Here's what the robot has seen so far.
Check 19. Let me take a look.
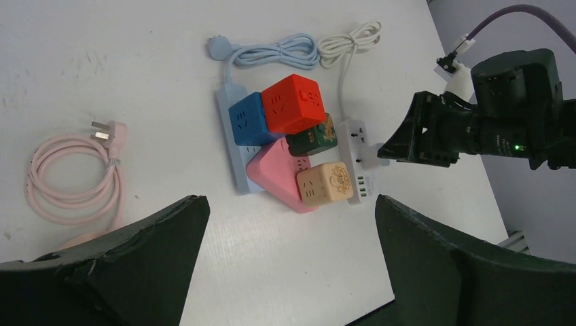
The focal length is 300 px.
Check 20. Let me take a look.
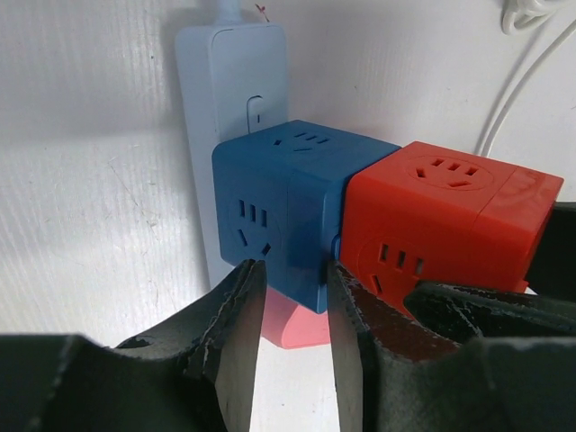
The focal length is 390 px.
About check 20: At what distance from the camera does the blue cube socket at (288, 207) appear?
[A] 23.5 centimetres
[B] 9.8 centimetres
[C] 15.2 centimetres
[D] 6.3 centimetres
C
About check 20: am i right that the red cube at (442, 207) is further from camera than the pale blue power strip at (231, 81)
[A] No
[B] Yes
A
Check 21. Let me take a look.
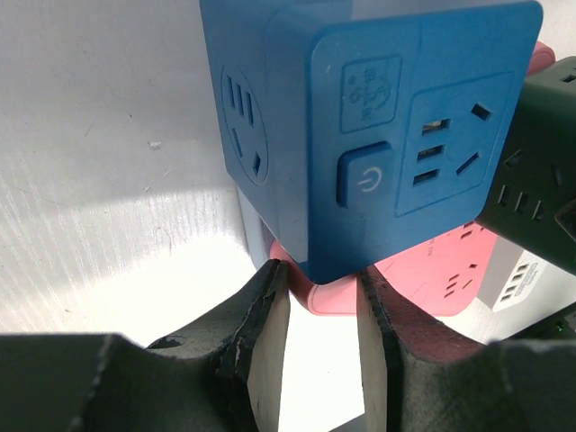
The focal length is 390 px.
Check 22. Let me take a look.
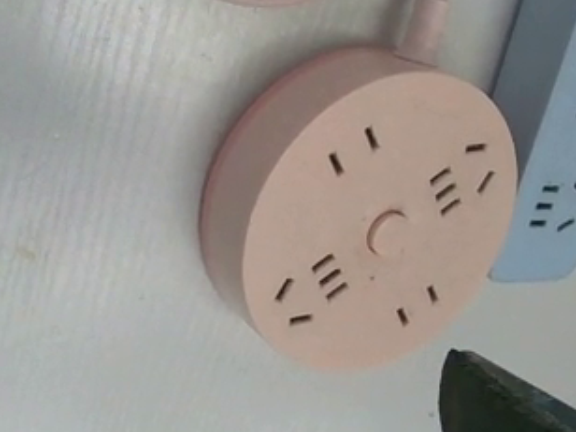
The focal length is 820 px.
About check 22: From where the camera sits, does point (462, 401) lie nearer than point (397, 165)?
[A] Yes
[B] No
A
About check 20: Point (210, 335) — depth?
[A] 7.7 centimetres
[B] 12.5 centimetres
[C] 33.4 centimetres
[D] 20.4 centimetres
A
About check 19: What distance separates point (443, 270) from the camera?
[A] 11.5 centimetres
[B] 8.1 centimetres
B
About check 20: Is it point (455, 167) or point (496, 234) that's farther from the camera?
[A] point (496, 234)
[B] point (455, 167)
B
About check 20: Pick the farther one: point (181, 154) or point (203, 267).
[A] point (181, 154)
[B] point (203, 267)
B
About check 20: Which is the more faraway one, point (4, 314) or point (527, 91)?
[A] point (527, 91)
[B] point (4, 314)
A
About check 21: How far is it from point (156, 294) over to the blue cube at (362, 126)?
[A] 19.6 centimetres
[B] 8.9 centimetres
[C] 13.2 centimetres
C
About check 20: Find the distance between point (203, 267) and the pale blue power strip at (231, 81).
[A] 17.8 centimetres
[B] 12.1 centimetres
B
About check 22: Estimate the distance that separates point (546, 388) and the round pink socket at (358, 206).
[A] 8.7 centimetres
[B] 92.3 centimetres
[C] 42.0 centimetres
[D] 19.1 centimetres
D
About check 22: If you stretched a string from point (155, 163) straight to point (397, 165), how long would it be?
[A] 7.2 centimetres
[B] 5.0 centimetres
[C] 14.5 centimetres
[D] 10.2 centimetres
A
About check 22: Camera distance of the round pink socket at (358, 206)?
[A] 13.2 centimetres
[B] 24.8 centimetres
B
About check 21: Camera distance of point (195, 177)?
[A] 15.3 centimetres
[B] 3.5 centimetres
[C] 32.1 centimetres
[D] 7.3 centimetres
A
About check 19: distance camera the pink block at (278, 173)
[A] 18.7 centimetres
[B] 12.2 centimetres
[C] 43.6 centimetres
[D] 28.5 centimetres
C
